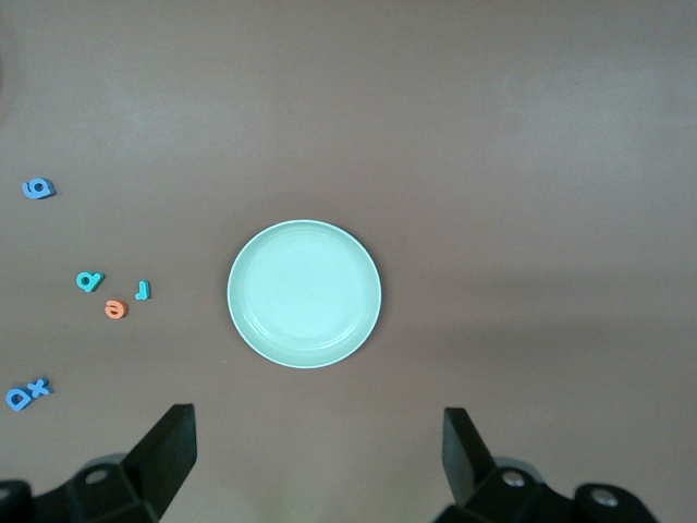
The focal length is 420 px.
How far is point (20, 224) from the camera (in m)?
0.553
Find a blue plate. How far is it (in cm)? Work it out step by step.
Position in the image: (303, 283)
Edge pixels: (228, 294), (380, 294)
Apparent size = 380 − 228 = 152 px
Physical size ≈ 19.8 cm
Distance = focal length × physical size ÷ apparent size = 420 × 19.8 ÷ 152 = 54.7 cm
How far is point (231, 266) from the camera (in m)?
0.565
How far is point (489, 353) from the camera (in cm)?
58.9
